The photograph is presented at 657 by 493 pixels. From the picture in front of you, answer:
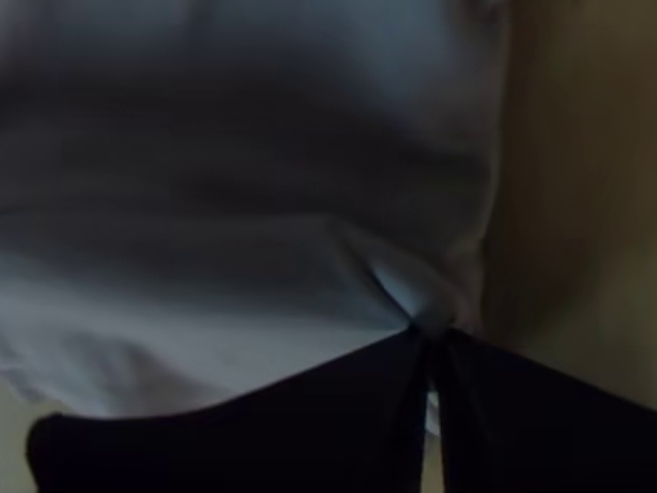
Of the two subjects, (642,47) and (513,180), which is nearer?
(642,47)

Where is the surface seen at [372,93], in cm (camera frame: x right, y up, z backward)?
(0.9, 3.3, -12.2)

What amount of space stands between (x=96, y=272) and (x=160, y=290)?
1.9 cm

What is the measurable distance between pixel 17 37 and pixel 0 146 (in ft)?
0.106

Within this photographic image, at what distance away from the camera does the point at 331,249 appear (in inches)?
5.12

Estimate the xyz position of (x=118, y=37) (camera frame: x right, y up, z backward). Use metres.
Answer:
(-0.052, 0.048, -0.125)

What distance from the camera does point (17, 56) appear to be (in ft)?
0.427

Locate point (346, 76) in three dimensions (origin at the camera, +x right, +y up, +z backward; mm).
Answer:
(3, 37, -122)

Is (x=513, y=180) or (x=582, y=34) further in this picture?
(x=513, y=180)

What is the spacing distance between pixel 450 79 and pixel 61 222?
10.7 centimetres

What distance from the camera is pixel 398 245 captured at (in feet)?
0.431

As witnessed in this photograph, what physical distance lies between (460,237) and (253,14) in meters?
0.069

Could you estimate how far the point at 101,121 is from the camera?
0.448 ft

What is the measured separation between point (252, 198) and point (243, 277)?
1.9 cm

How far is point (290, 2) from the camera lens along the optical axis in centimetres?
11.6

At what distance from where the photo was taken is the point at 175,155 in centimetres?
13.6

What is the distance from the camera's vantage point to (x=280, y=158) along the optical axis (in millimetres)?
133

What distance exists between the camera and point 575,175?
144 millimetres

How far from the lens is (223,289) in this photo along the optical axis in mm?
137
